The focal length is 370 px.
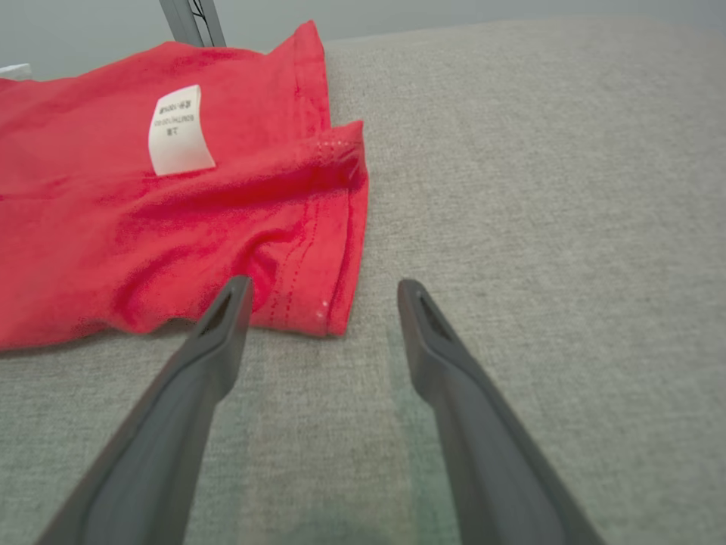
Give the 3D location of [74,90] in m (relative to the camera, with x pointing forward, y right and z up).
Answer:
(0.207, -0.177, 0.112)

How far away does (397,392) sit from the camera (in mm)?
113

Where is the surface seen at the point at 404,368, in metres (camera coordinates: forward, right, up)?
(0.116, 0.013, -0.029)

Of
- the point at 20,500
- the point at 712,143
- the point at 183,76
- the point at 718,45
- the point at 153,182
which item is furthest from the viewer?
the point at 718,45

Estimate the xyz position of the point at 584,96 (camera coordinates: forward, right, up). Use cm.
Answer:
(20.6, 11.9, 9.5)

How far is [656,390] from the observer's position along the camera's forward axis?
0.113m

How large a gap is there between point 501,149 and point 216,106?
0.490 feet

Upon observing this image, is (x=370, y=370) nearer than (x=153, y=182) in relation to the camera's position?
Yes

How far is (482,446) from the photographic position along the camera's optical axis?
6.6 cm

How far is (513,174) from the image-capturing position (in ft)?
0.550

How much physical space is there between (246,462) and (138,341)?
0.058 meters

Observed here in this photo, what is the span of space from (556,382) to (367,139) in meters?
0.133

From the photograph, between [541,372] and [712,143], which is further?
[712,143]

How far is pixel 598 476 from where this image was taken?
0.101 m

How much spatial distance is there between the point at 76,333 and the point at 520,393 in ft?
0.478

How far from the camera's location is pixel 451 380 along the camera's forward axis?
78mm

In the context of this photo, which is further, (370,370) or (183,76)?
(183,76)

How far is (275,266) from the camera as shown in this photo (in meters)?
0.125

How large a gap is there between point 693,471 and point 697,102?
197mm

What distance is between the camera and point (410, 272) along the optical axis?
137 mm

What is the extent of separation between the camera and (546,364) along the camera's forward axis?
11.8 centimetres

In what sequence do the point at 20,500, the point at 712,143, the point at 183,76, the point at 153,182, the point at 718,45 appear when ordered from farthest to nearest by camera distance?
the point at 718,45 → the point at 183,76 → the point at 712,143 → the point at 153,182 → the point at 20,500

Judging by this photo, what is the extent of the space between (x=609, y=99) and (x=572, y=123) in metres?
0.035
